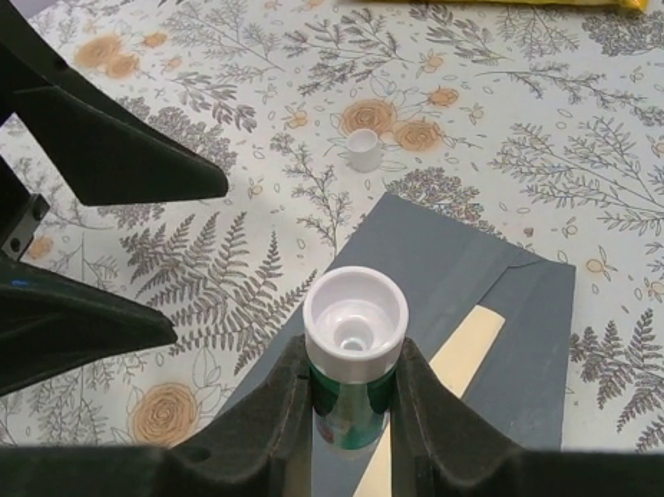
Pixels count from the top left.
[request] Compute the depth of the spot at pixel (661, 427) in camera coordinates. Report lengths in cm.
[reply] The depth is 25.1 centimetres.
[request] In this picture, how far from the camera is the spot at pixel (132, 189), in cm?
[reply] Its depth is about 26.1 centimetres.
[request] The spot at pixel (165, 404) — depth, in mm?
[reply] It's about 316 millimetres away.
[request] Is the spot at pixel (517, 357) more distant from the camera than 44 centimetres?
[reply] no
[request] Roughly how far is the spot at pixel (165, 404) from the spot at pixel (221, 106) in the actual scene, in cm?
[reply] It comes to 23.6 centimetres.
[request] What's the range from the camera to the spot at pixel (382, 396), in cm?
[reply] It's roughly 11.8 centimetres from the lens.
